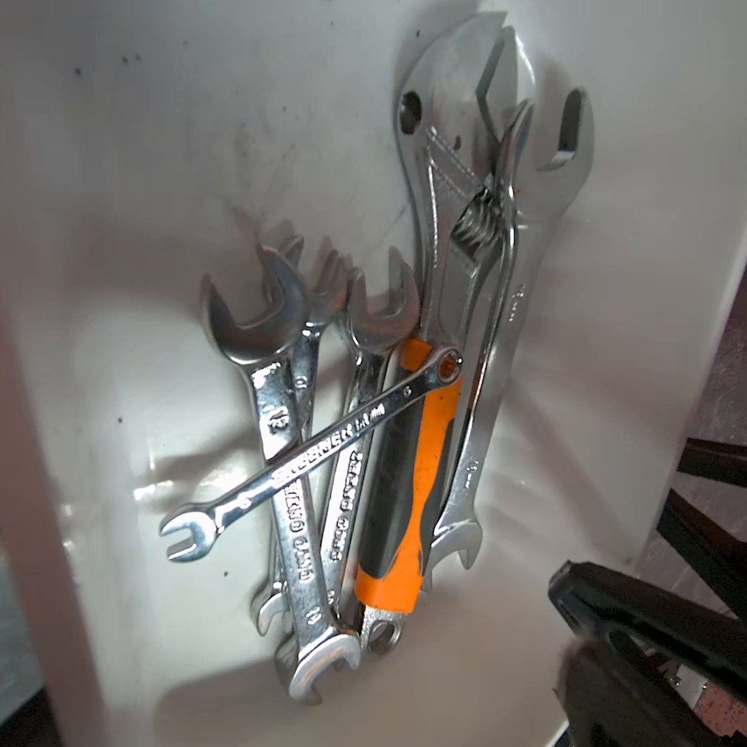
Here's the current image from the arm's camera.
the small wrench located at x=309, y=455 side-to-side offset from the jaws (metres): 0.01 to the left
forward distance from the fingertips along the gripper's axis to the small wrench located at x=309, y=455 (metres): 0.05
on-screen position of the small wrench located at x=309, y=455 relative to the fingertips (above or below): above
